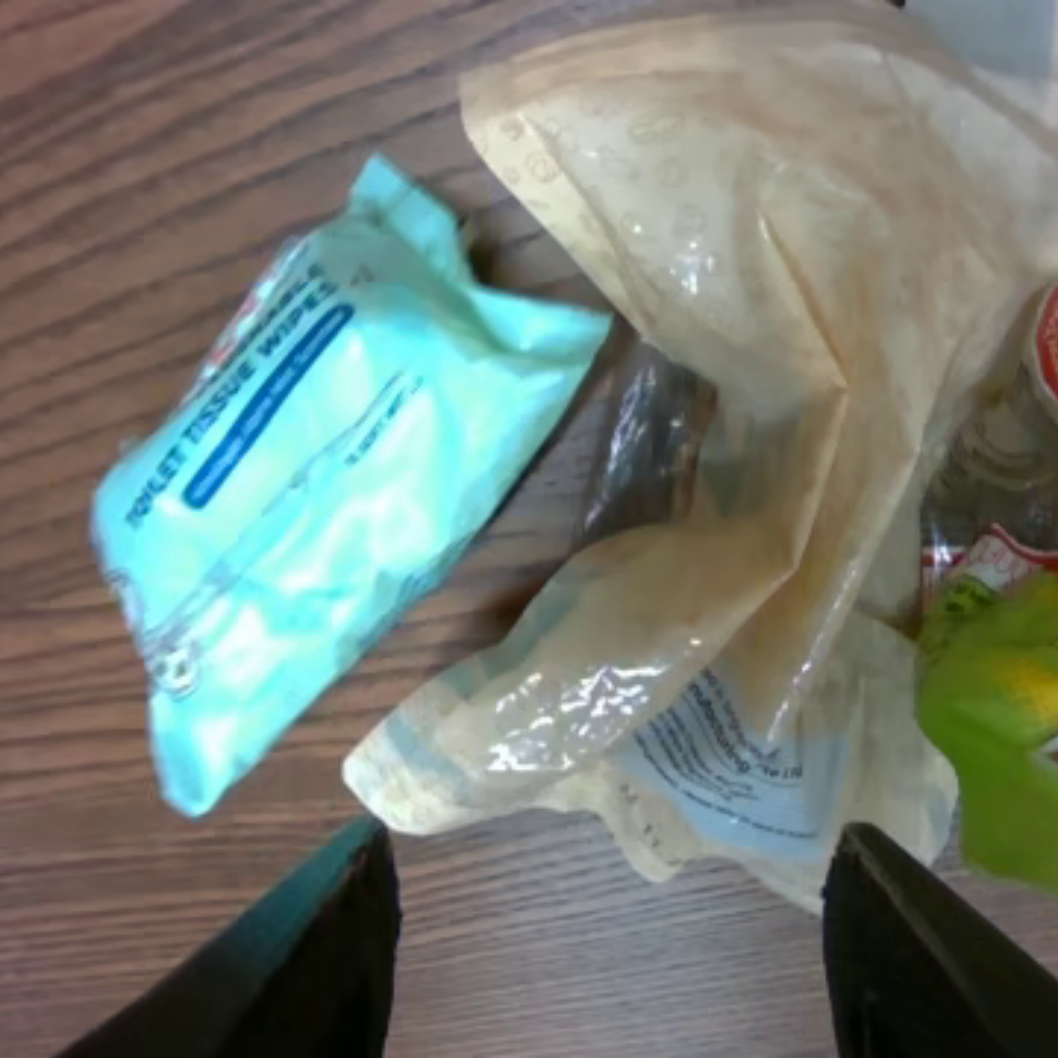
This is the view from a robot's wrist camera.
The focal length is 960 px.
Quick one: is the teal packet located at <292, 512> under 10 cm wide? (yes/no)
yes
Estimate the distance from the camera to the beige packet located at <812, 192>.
Close to 13.9 cm.
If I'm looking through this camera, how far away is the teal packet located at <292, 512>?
Close to 17.4 cm.
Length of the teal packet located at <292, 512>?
10.1 cm.
